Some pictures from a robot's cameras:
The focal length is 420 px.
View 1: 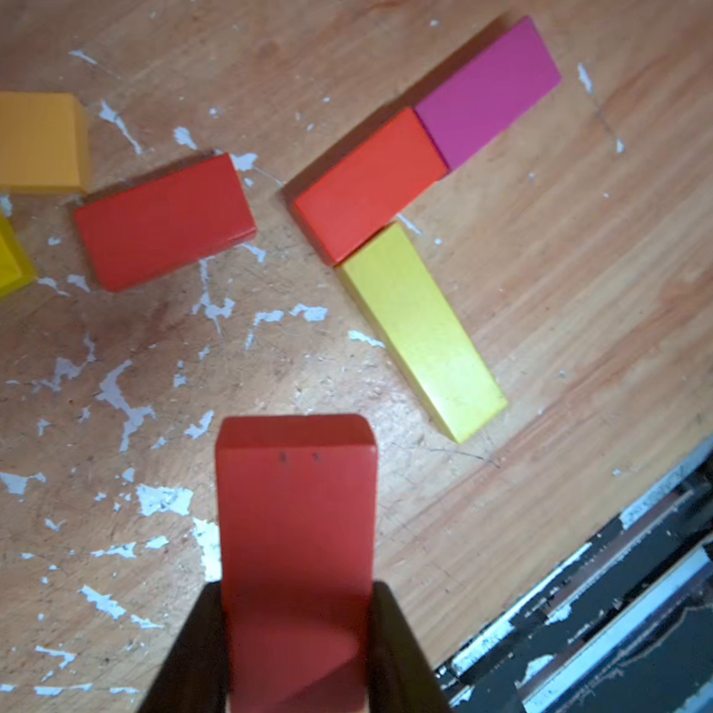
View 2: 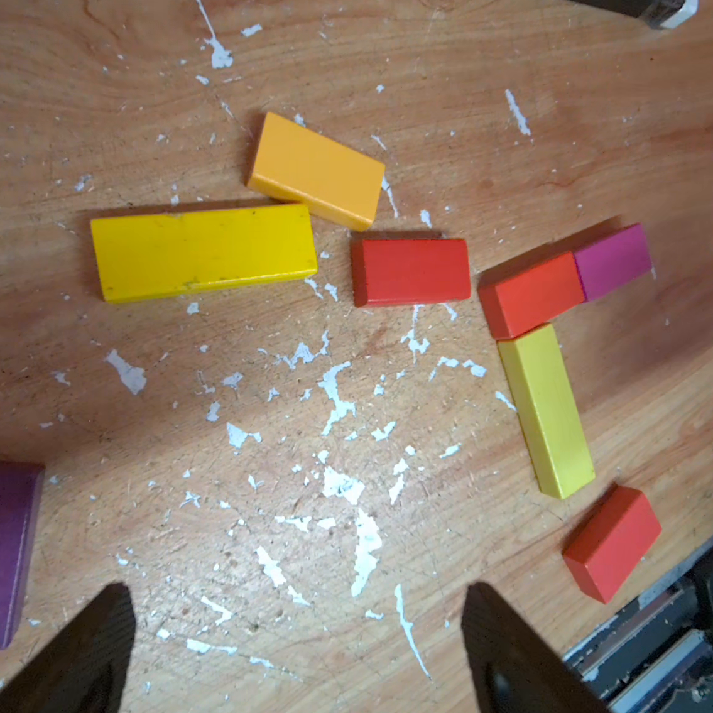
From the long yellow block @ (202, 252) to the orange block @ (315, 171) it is six centimetres.
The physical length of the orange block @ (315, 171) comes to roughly six centimetres.
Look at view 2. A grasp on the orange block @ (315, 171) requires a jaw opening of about three centimetres.
